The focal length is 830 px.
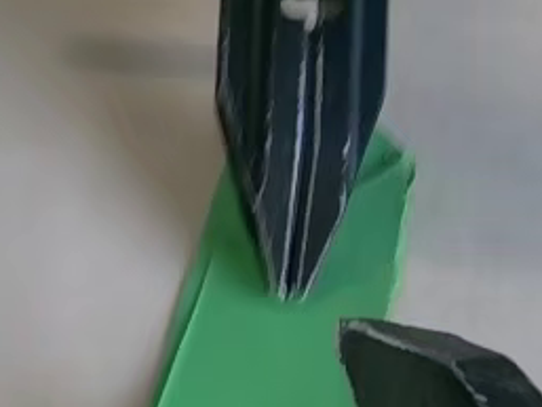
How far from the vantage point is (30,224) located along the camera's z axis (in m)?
0.165

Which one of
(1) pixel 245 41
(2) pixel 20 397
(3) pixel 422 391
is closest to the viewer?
(3) pixel 422 391

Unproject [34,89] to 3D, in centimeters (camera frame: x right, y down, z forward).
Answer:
(-5.6, -2.7, 19.2)

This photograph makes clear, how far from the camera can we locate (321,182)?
16.0cm

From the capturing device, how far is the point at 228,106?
166mm

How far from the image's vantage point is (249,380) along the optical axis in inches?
5.91

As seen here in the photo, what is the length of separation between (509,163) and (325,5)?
59 mm

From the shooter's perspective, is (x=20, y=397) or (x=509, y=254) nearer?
(x=20, y=397)

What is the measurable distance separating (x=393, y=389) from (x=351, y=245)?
0.266ft

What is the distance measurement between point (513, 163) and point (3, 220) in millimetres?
114

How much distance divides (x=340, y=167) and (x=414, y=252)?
28 millimetres

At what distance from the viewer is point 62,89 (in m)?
0.193

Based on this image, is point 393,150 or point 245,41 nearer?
point 245,41

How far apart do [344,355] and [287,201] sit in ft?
0.159

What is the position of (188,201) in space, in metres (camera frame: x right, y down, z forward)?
(-0.018, 0.000, 0.177)

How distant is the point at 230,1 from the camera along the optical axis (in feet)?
0.555

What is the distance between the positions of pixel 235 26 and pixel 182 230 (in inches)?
1.67

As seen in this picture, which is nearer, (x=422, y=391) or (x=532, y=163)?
(x=422, y=391)

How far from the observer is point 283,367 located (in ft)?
0.502

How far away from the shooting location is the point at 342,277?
170mm

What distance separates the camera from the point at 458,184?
0.191 metres

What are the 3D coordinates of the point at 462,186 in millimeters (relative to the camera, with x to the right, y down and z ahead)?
(41, -3, 191)

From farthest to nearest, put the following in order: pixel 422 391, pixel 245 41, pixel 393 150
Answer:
pixel 393 150
pixel 245 41
pixel 422 391
